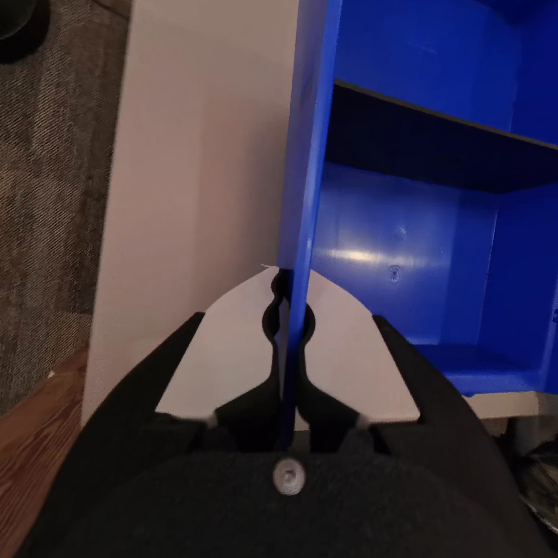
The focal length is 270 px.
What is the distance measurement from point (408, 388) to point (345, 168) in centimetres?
16.0

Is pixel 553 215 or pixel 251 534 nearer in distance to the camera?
pixel 251 534

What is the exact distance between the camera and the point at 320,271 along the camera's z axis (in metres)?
0.190

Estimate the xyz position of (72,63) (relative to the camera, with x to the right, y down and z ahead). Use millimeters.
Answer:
(-625, -653, 887)

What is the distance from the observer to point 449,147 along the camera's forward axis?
154 millimetres

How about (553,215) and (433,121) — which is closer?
(433,121)

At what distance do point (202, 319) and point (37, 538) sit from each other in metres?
0.058

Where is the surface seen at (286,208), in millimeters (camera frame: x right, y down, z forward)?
(4, -37, 144)

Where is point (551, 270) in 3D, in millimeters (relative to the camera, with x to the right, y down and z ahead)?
(193, -6, 182)

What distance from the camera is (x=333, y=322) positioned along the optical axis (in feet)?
0.297

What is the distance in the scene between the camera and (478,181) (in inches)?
7.66

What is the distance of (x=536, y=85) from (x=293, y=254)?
249 mm

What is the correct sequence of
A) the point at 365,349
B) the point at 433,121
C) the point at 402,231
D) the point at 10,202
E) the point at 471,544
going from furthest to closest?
the point at 10,202, the point at 402,231, the point at 433,121, the point at 365,349, the point at 471,544

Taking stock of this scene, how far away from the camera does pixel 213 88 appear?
30.5cm

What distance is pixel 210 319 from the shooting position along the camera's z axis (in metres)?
0.092

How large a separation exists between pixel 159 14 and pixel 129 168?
155 millimetres

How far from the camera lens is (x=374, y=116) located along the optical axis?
13.4 centimetres

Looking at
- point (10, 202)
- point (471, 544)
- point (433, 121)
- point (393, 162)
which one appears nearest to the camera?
point (471, 544)

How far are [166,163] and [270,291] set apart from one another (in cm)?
25.3

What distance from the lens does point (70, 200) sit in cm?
90.3

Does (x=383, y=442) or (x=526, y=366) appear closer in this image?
(x=383, y=442)

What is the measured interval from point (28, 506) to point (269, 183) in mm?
477

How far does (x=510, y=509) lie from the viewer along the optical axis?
0.149ft
